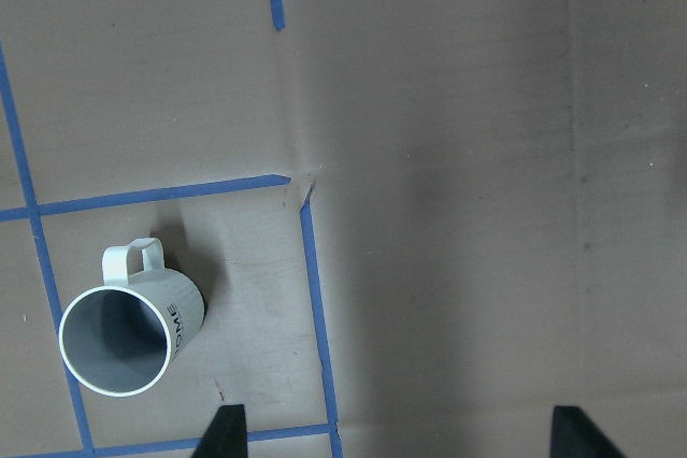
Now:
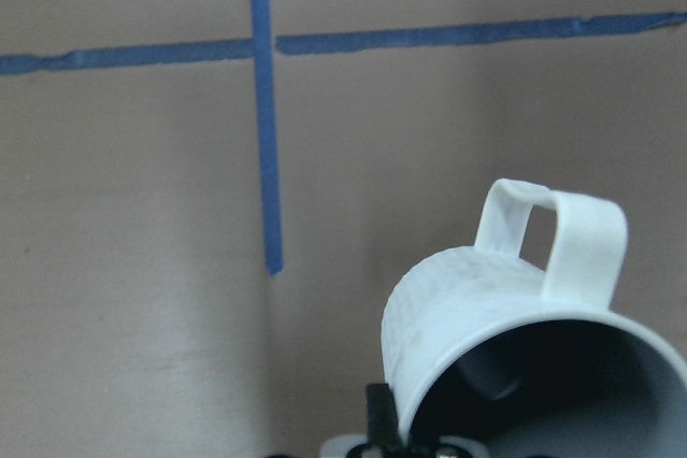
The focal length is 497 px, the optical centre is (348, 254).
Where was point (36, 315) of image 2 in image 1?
[153, 42]
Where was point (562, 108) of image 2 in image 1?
out of view
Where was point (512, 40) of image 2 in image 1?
out of view
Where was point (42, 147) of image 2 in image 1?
out of view
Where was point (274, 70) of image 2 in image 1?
out of view
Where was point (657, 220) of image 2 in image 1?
out of view
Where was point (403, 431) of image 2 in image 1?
moved
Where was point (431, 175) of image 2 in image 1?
out of view
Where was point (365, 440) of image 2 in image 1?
on the gripper
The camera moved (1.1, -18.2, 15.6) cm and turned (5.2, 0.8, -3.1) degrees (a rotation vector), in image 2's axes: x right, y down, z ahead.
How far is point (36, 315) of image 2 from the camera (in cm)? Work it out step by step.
Match in image 1: (153, 42)
Lens distortion: small
Corrected for the turn = (153, 42) rotated by (-5.2, -0.8, 3.1) degrees = (162, 83)
Parallax in y = 83 - 315 = -232 px
Pixels from centre = 83 - 254 = -171 px
Depth = (focal length * move down - pixels from centre * move ahead) / parallax = (497 * (-18.2) - (-171) * 15.6) / (-232) = (-9045.4 - (-2667.6)) / (-232) = -6377.8 / (-232) = 27.5 cm
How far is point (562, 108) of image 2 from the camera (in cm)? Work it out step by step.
Match in image 1: out of view, so can't triangulate
Depth: about 26.2 cm
